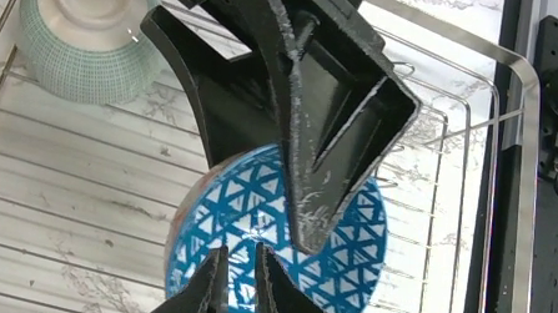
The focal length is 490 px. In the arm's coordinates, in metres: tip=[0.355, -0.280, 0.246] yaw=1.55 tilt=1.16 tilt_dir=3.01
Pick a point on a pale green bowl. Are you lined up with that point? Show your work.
Pale green bowl: pixel (84, 39)
Spot straight below the gripper: (167, 300)
Error right in the picture ≈ -0.068 m
Error up in the picture ≈ 0.162 m
Picture right, in the arm's axes = (cos(yaw), sin(yaw)) = (cos(1.55), sin(1.55)) = (0.021, 1.000)
Picture up, in the arm's axes = (-sin(yaw), cos(yaw)) = (-1.000, 0.021)
Move = error right × picture right + error up × picture up = -0.068 × (0.021, 1.000) + 0.162 × (-1.000, 0.021) = (-0.163, -0.065) m
New position = tip + move = (0.355, -0.280) + (-0.163, -0.065) = (0.192, -0.345) m
Distance to move = √((-0.163)² + (-0.065)²) = 0.175 m
Lined up (within 0.02 m)? 0.175 ≥ 0.02, so no
